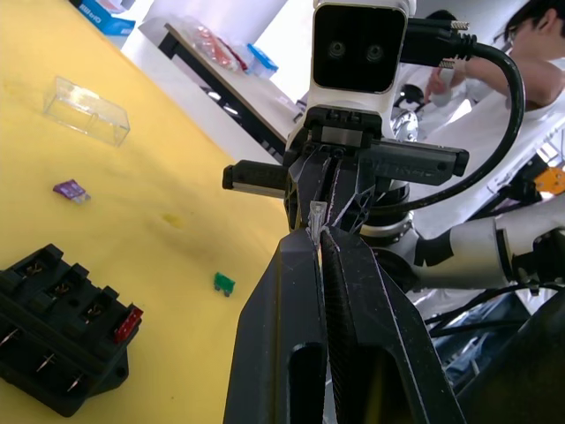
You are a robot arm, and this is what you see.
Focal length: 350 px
The red fuse at 128,324 is at a depth of 15.9 cm.
The surface at 321,126 is at a depth of 17.6 cm.
The surface at 402,326 is at a depth of 6.2 cm.
The surface at 326,183 is at a depth of 15.1 cm.
The surface at 493,245 is at a depth of 31.0 cm.
The surface at 318,136 is at a depth of 17.7 cm.
The distance between the lens and the surface at 116,140 is 32.5 cm.
The image puts the surface at 314,171 at a depth of 15.7 cm.
